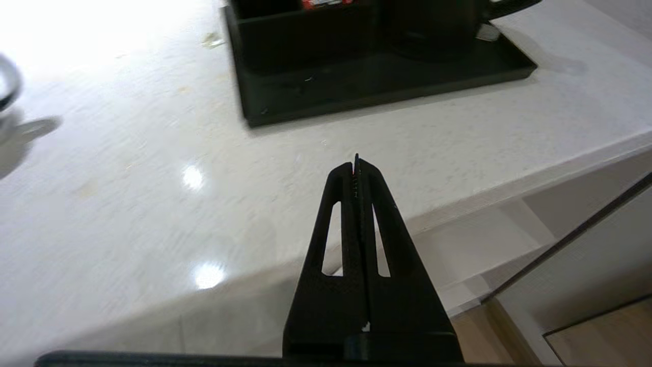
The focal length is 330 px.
1. depth from camera for the kettle at pixel (432,25)
39.1 cm
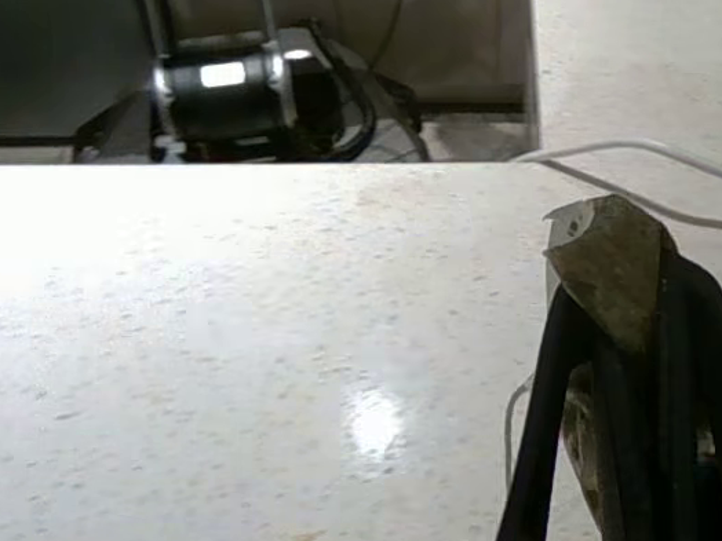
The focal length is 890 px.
2. depth from camera for the spot at (161,241)
50.7 cm
